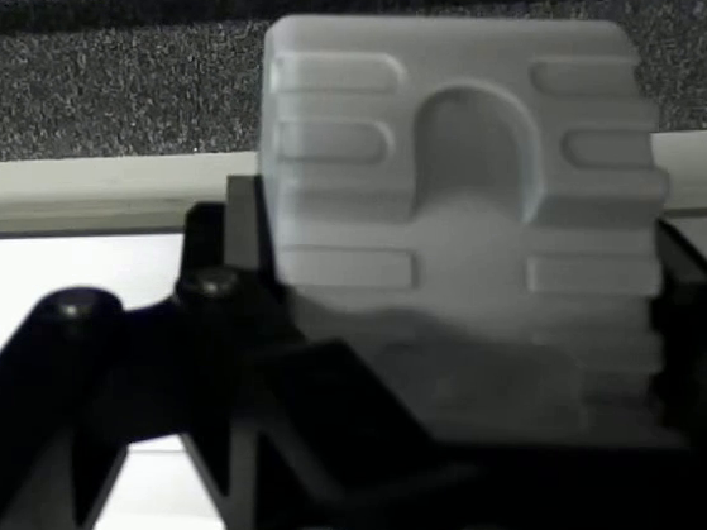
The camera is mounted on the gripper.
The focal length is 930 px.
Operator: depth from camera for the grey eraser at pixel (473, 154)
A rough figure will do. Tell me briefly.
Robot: 15 centimetres from the camera.
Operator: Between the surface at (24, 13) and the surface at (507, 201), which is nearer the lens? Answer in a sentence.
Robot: That would be the surface at (507, 201).
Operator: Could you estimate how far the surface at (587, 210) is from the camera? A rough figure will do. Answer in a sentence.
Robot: The surface at (587, 210) sits about 15 centimetres away.
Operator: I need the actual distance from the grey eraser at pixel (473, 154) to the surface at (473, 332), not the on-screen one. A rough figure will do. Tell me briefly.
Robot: ~3 centimetres
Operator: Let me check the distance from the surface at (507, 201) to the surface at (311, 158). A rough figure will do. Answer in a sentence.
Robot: They're about 3 centimetres apart.
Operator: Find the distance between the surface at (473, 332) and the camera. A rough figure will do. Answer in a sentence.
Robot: The camera is 15 centimetres from the surface at (473, 332).
